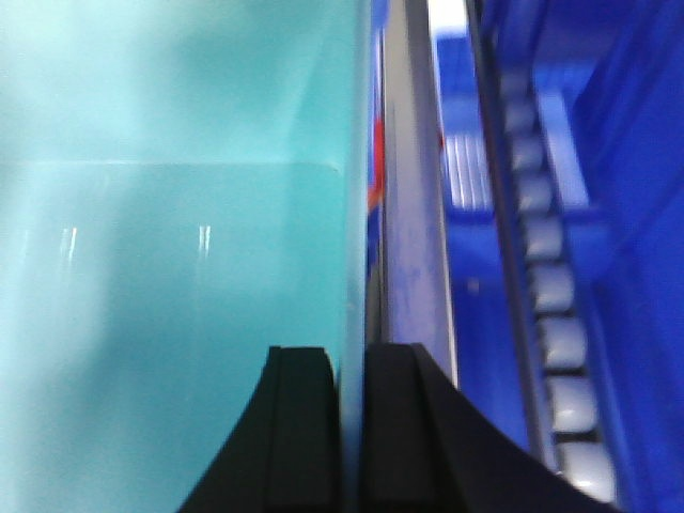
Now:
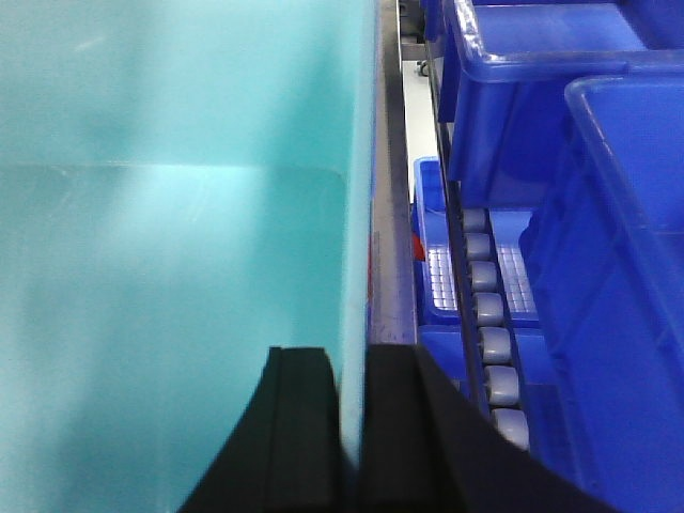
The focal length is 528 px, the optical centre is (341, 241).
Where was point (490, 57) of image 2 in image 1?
out of view
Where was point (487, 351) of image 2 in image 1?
[531, 250]
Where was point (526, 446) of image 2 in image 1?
[582, 362]
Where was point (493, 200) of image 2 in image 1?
[539, 57]
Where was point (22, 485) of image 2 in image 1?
out of view
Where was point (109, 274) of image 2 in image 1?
out of view
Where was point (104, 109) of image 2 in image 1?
out of view
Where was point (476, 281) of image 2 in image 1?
[516, 163]
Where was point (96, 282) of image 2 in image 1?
out of view
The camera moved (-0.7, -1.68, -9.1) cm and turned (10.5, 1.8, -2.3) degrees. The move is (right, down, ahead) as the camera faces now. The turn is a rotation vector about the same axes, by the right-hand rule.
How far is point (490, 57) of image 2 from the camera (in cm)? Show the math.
Same point in image 1: out of view, so can't triangulate
Estimated depth ≈ 41.8 cm
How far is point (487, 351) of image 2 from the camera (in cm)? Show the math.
Same point in image 1: (531, 250)
Lens distortion: small
Corrected for the turn = (531, 250) rotated by (-10.5, -1.8, 2.3) degrees = (514, 355)
Disparity in x = 514 − 487 = 27 px
Pixels from centre = 514 − 341 = 173 px
Depth = (focal length × move right − pixels from centre × move ahead) ÷ disparity = (528 × (-0.7) − 173 × (-9.1)) ÷ 27 = (-369.6 − (-1574.3)) ÷ 27 = 1204.7 ÷ 27 = 44.6 cm
